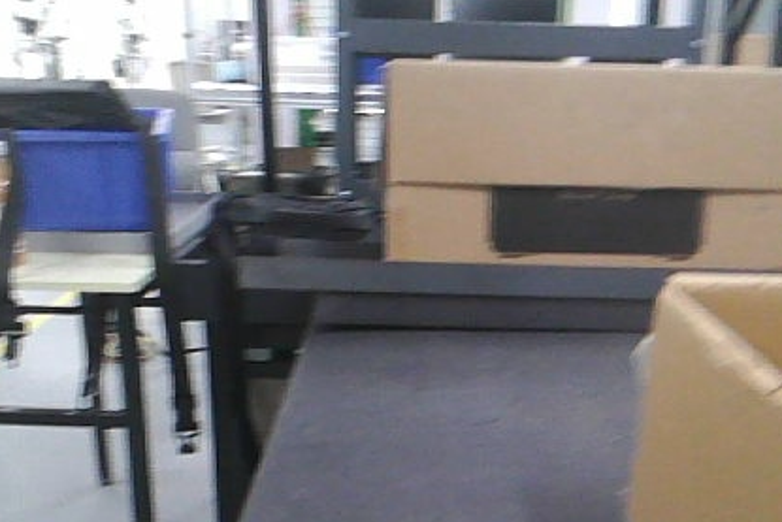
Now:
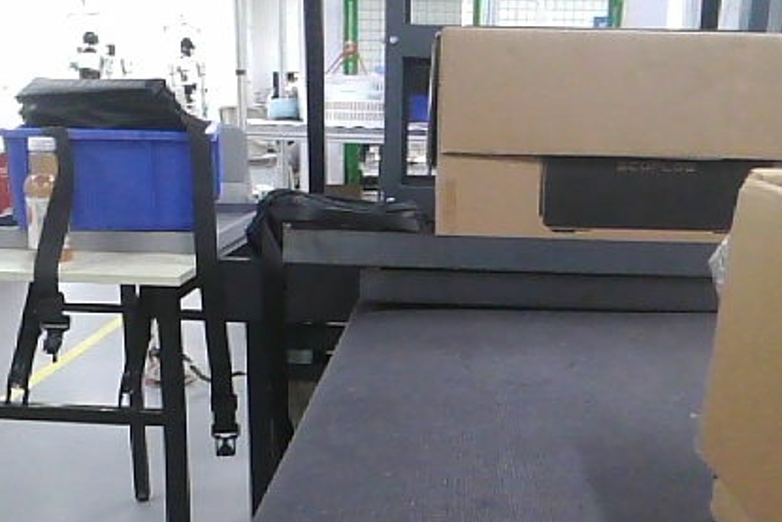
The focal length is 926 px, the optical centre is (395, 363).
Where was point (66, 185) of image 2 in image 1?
[17, 189]
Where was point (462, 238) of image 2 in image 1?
[414, 264]
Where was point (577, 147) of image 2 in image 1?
[523, 177]
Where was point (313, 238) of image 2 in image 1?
[269, 266]
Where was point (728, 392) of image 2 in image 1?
[651, 482]
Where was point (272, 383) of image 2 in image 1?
[232, 382]
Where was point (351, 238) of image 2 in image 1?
[307, 265]
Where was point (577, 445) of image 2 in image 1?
[521, 497]
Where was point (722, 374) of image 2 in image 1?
[647, 463]
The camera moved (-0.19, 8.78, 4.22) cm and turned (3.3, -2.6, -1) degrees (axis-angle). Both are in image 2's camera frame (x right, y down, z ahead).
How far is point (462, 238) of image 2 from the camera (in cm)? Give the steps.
In image 1: (414, 264)
Lens distortion: small
Corrected for the turn = (414, 264) rotated by (-3.3, 2.6, 1) degrees = (457, 318)
Parallax in y = 318 − 238 = 80 px
Pixels from centre = 318 − 363 = -45 px
Depth = (focal length × move down − pixels from centre × move ahead) / parallax = (926 × 8.78 − (-45) × 4.22) / 80 = (8130.28 − (-189.9)) / 80 = 8320.18 / 80 = 104.0 cm
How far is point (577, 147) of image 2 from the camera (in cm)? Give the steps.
In image 1: (523, 177)
Lens distortion: small
Corrected for the turn = (523, 177) rotated by (-3.3, 2.6, 1) degrees = (567, 233)
Parallax in y = 233 − 147 = 86 px
Pixels from centre = 233 − 363 = -130 px
Depth = (focal length × move down − pixels from centre × move ahead) / parallax = (926 × 8.78 − (-130) × 4.22) / 86 = (8130.28 − (-548.6)) / 86 = 8678.88 / 86 = 100.9 cm
